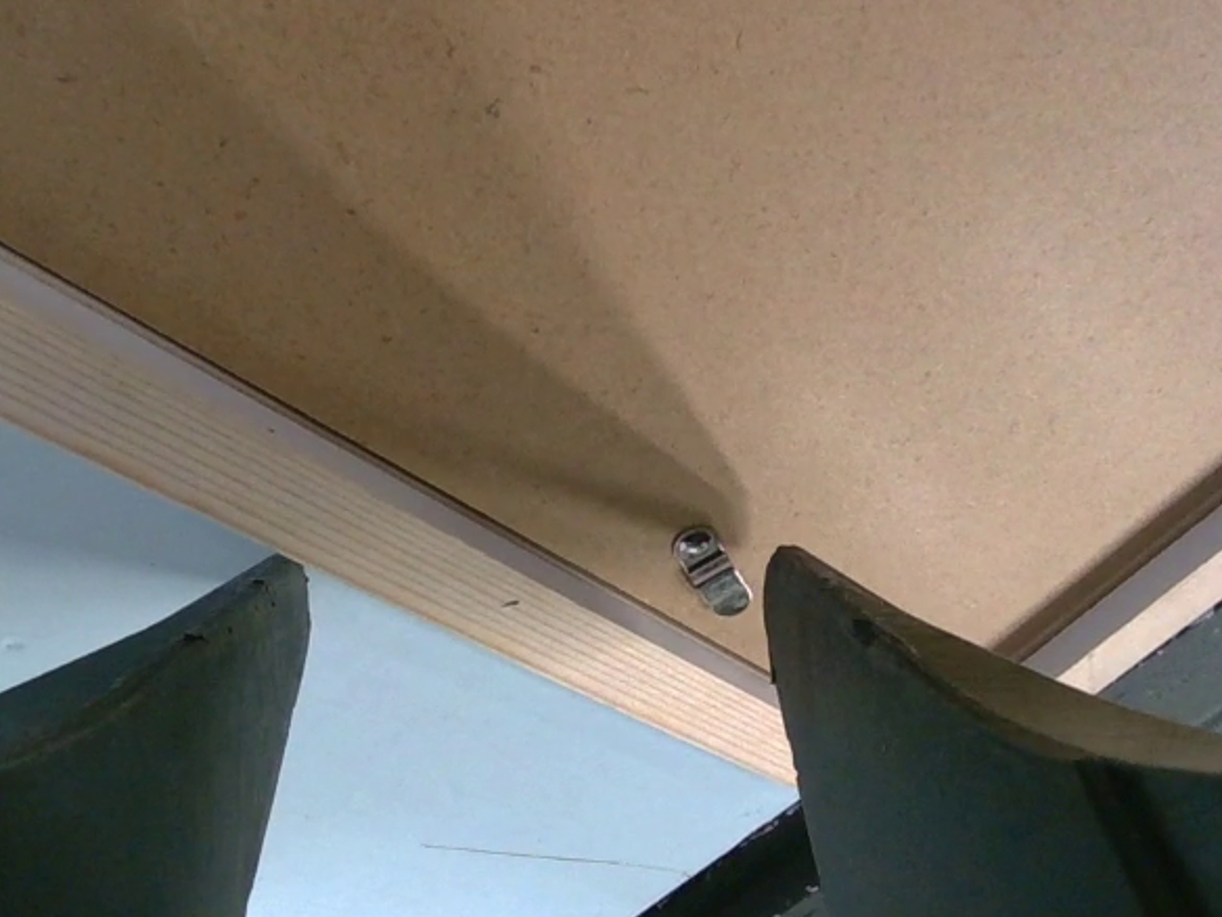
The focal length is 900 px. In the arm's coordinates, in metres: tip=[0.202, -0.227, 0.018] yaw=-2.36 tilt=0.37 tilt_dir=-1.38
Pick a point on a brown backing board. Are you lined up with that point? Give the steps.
Brown backing board: at (852, 256)
Going straight down, the gripper lands at: (525, 550)
Gap right in the image ≈ 0.050 m
Gap up in the image ≈ 0.049 m
Image right, in the arm's axes = (cos(yaw), sin(yaw)) = (cos(-2.36), sin(-2.36)) = (-0.710, -0.704)
Image up, in the arm's axes = (-sin(yaw), cos(yaw)) = (0.704, -0.710)
Move = gap right × image right + gap up × image up = 0.050 × (-0.710, -0.704) + 0.049 × (0.704, -0.710) = (-0.001, -0.070) m
Target = tip + move = (0.202, -0.227) + (-0.001, -0.070) = (0.201, -0.297) m
Distance to move = √((-0.001)² + (-0.070)²) = 0.070 m
Lined up (within 0.02 m)? 0.070 ≥ 0.02, so no
